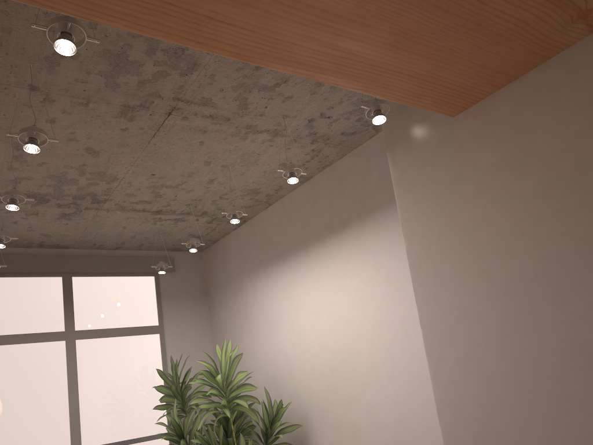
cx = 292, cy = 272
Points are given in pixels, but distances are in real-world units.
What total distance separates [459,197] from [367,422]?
2.20m

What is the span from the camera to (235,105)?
3.22m

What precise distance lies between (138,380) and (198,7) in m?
4.83

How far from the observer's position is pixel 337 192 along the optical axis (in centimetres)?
431

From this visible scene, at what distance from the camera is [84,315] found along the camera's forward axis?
554 cm

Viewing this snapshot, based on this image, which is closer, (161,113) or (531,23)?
(531,23)

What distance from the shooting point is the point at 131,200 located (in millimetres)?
4509

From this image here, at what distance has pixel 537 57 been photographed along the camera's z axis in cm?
206

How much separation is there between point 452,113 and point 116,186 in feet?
9.24

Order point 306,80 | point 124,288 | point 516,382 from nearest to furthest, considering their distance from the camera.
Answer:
point 516,382 < point 306,80 < point 124,288

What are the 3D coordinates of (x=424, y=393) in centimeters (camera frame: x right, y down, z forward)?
(91, 84, 355)

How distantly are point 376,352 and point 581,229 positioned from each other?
2150mm

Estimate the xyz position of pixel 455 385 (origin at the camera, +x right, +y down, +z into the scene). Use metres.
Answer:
(0.79, 0.55, 2.47)

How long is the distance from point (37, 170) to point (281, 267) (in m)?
2.28

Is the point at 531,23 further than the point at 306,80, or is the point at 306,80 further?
the point at 306,80

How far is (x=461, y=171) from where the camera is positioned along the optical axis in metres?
2.44

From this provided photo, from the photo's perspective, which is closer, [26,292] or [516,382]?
[516,382]

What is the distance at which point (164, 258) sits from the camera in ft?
20.2

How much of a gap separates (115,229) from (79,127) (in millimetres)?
2099

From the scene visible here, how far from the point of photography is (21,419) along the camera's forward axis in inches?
196

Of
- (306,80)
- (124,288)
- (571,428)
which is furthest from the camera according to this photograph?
(124,288)

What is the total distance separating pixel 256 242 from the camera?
541cm

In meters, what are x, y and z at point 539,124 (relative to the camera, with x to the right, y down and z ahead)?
(1.02, -0.61, 2.12)
